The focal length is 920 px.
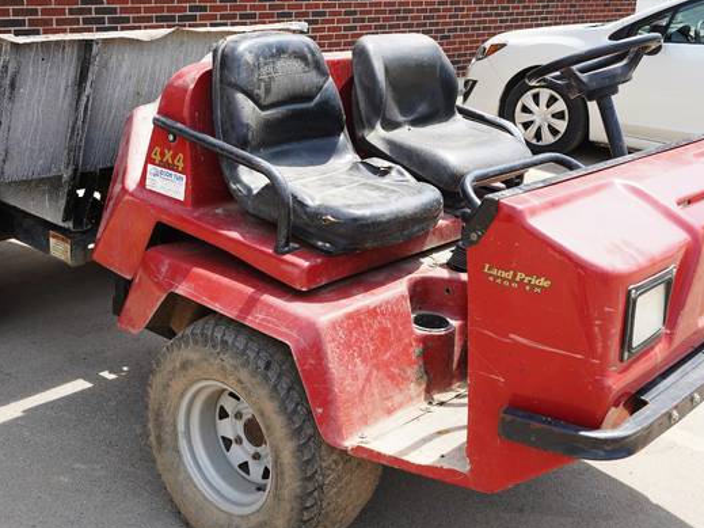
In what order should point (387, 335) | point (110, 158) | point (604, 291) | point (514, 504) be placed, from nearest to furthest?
point (604, 291) → point (387, 335) → point (514, 504) → point (110, 158)

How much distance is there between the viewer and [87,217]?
382 centimetres

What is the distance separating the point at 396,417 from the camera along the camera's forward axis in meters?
2.63

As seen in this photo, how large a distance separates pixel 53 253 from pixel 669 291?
2514mm

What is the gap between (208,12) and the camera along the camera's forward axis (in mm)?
7686

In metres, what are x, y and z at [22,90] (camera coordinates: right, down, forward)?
(-1.26, -0.66, 3.41)

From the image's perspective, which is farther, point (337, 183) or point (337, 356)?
point (337, 183)

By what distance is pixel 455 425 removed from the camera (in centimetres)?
264

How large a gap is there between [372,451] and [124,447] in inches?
51.1

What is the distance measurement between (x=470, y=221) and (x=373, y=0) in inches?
292

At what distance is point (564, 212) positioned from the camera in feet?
7.52

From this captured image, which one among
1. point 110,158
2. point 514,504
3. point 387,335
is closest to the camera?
point 387,335

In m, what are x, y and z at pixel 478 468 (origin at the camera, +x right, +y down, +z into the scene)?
(0.32, 0.52, 2.39)

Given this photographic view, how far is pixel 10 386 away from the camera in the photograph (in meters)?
3.75

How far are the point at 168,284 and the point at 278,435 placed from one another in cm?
66

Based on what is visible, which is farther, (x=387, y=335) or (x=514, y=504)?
(x=514, y=504)

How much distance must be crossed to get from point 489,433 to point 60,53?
7.22 feet

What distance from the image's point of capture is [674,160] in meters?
2.79

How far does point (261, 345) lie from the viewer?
2.59 meters

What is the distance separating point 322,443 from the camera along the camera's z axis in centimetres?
249

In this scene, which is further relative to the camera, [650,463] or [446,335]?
[650,463]

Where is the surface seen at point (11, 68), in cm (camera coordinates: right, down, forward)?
(-127, -73, 334)

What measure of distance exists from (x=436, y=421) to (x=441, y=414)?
49 mm
